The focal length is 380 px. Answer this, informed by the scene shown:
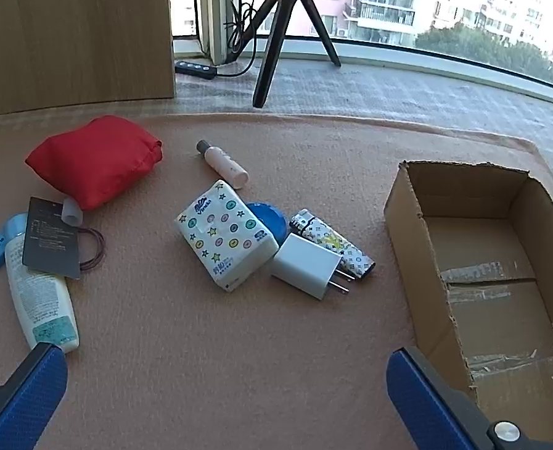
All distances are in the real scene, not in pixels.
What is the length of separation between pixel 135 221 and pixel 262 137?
0.576 ft

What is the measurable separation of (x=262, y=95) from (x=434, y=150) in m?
0.227

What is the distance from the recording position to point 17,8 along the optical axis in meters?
0.357

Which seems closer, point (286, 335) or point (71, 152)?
point (286, 335)

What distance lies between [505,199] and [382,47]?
0.381 metres

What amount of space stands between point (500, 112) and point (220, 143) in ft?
1.565

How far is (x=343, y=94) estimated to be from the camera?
1.675ft

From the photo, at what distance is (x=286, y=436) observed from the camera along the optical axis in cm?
22.2

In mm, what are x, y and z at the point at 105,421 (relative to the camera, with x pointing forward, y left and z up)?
(212, 111, -133)

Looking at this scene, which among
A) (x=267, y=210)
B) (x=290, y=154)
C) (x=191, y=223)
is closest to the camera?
(x=191, y=223)

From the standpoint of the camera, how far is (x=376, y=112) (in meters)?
0.485

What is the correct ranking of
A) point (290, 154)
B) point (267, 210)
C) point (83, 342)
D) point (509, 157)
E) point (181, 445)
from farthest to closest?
point (509, 157) → point (290, 154) → point (267, 210) → point (83, 342) → point (181, 445)

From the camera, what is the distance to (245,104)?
0.472 meters

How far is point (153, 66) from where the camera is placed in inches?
17.44

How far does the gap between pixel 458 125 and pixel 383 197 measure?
231 mm

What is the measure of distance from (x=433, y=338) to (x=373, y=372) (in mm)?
50

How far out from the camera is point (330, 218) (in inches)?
13.76

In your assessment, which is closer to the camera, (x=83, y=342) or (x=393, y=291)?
(x=83, y=342)

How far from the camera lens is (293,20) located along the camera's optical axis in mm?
560

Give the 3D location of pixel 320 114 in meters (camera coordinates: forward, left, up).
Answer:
(0.469, -0.059, 0.140)

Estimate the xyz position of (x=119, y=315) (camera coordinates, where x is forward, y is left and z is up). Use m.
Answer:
(0.267, 0.119, -0.069)

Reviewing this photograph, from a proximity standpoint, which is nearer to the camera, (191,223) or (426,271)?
(426,271)

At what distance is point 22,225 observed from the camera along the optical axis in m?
0.279
